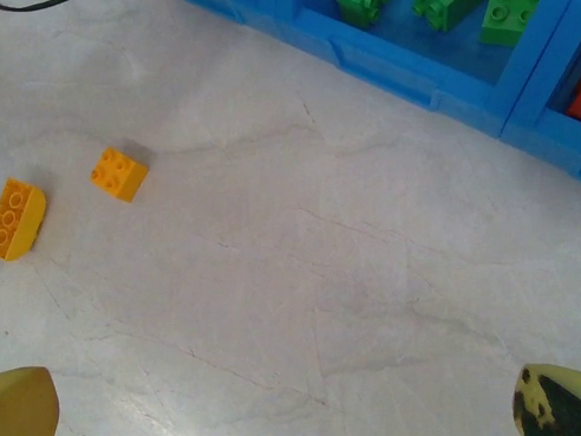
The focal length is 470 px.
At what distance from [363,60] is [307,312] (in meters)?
0.16

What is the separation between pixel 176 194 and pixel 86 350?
0.453ft

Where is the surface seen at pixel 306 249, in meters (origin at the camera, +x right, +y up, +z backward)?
(0.011, -0.022, -0.317)

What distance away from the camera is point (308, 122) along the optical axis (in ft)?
1.10

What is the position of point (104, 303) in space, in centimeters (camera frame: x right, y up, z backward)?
(-14.4, -6.6, -35.4)

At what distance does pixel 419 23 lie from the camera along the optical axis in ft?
1.05

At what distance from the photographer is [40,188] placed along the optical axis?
392mm

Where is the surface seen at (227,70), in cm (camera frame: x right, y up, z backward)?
(-5.0, 11.6, -36.2)

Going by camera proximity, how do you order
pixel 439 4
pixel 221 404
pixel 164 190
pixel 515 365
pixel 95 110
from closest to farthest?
pixel 515 365
pixel 439 4
pixel 221 404
pixel 164 190
pixel 95 110

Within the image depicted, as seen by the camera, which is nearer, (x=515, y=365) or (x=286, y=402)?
(x=515, y=365)

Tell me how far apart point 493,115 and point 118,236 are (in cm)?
27.6

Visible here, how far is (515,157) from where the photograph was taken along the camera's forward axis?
11.46 inches

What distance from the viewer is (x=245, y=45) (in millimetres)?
362

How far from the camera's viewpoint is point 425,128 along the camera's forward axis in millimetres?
310

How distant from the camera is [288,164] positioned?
1.090ft

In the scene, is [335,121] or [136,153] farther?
[136,153]

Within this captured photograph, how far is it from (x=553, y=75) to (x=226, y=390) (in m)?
0.27

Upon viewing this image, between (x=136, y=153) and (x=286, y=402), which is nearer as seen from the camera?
(x=286, y=402)

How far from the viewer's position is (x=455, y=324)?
11.13 inches

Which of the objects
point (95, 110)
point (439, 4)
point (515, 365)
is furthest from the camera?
point (95, 110)

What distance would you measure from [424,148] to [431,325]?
0.11m

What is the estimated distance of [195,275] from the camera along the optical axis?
336 mm

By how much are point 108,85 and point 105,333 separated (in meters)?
0.21
